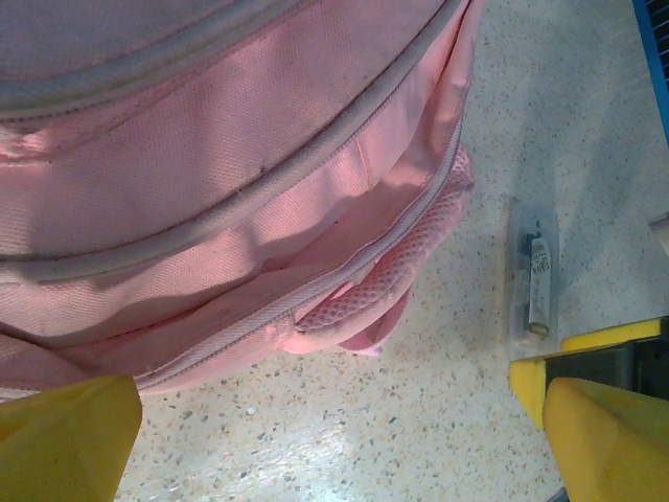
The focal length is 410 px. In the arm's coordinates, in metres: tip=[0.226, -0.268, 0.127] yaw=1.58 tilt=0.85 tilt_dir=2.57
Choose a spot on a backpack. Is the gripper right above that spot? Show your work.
Backpack: pixel (208, 188)
Where the gripper would land: (209, 367)
Error right in the image ≈ -0.030 m
Error up in the image ≈ 0.050 m
Image right, in the arm's axes = (cos(yaw), sin(yaw)) = (cos(1.58), sin(1.58)) = (-0.009, 1.000)
Image up, in the arm's axes = (-sin(yaw), cos(yaw)) = (-1.000, -0.009)
Move = error right × image right + error up × image up = -0.030 × (-0.009, 1.000) + 0.050 × (-1.000, -0.009) = (-0.050, -0.030) m
New position = tip + move = (0.226, -0.268) + (-0.050, -0.030) = (0.176, -0.298) m
Distance to move = √((-0.050)² + (-0.030)²) = 0.058 m
Lined up (within 0.02 m)? 0.058 ≥ 0.02, so no
